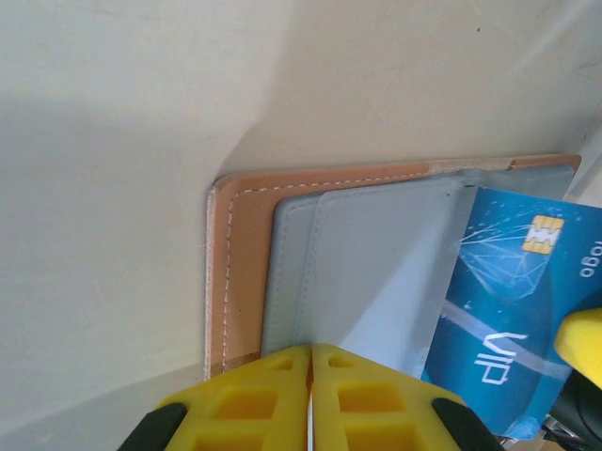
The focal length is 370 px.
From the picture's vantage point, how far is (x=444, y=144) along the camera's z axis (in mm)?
101

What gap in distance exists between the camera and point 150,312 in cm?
6.9

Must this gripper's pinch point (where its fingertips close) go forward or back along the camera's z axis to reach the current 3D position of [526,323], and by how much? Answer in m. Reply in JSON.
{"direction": "forward", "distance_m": 0.022}

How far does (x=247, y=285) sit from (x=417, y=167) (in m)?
0.052

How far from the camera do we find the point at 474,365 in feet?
0.398

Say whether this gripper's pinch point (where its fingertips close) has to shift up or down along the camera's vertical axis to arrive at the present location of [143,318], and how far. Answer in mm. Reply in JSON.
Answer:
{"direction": "up", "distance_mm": 17}

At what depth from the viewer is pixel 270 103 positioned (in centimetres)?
6.5

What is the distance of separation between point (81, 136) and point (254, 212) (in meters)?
0.030

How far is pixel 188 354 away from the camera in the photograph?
78 mm

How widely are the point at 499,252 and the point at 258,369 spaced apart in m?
0.080

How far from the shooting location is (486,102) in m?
0.104

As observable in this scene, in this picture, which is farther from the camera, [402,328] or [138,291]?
[402,328]

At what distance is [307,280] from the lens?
84mm

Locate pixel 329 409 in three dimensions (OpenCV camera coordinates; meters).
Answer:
(0.005, 0.031, 0.062)

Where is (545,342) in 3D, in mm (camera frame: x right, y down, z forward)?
(78, 38, 117)

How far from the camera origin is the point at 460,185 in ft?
0.345

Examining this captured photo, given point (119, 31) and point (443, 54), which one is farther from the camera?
point (443, 54)

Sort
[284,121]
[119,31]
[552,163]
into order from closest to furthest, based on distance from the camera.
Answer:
[119,31] → [284,121] → [552,163]

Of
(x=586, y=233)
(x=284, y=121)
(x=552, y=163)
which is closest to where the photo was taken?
(x=284, y=121)

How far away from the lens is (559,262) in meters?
0.109

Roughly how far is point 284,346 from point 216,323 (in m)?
0.020

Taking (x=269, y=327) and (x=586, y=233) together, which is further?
(x=586, y=233)

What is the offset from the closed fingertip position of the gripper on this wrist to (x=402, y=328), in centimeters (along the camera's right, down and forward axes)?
(3.1, -0.2, 2.5)

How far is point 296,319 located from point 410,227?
39mm

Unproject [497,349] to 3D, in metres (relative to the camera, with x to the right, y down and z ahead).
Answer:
(0.063, 0.040, 0.119)

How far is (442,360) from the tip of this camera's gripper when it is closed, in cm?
6.1
